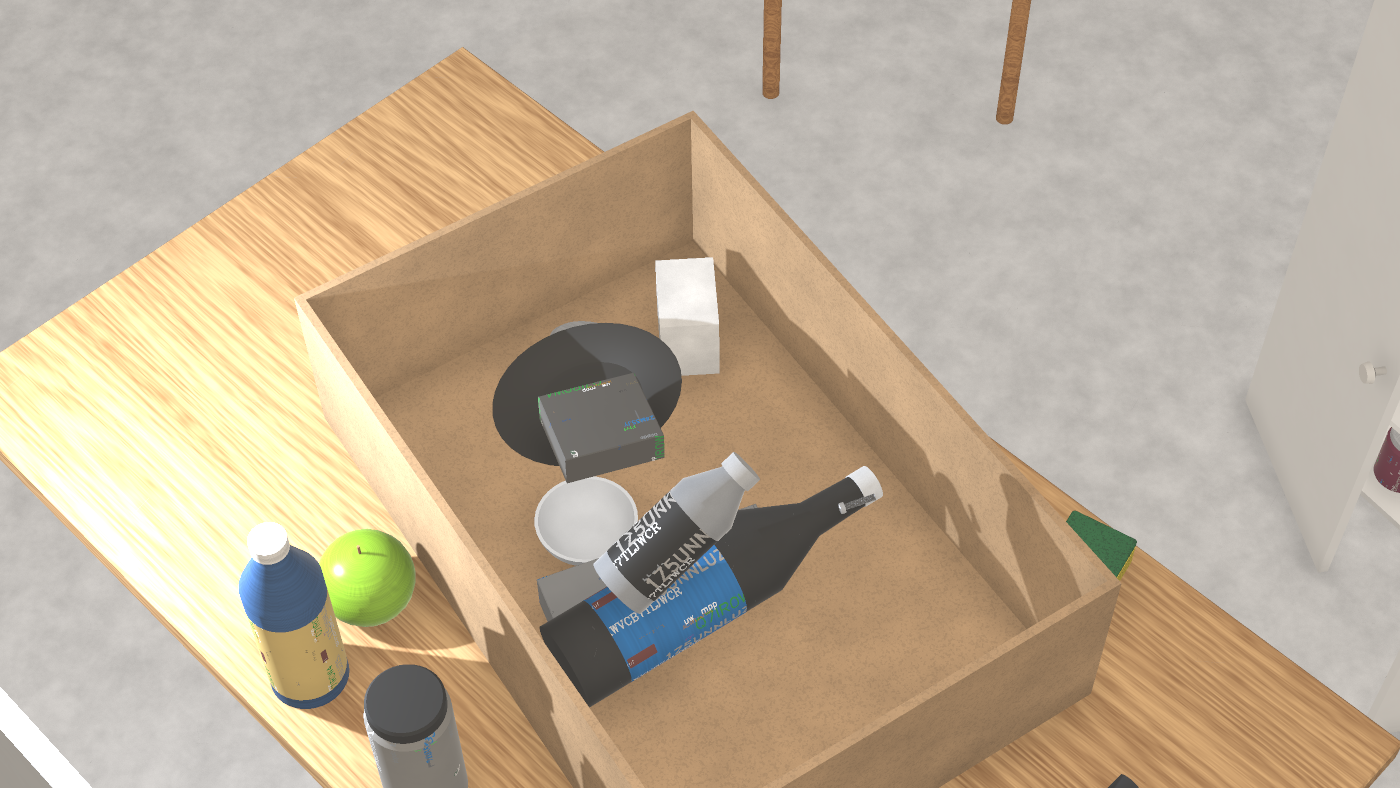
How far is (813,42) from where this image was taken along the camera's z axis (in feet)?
11.524

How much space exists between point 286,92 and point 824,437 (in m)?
1.829

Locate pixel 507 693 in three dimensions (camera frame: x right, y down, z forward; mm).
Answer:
(-159, 247, 1741)

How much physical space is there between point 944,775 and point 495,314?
0.597 metres

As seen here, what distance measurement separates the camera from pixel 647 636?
65.76 inches

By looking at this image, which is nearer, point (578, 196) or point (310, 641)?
point (310, 641)

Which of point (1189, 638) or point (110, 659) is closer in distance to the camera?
point (1189, 638)

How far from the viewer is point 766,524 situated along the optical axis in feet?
5.611

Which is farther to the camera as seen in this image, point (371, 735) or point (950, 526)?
point (950, 526)

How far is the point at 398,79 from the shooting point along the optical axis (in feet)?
11.386

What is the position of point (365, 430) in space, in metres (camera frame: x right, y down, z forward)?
(-0.280, 0.031, 1.770)

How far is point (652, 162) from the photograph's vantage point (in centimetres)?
191.4

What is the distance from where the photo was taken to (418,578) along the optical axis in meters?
1.810

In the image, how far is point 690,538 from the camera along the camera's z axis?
162.2cm

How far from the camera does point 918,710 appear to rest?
1.546 m

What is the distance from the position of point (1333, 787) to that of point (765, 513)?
1.646 ft

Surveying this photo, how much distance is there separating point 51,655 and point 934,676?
1513 millimetres
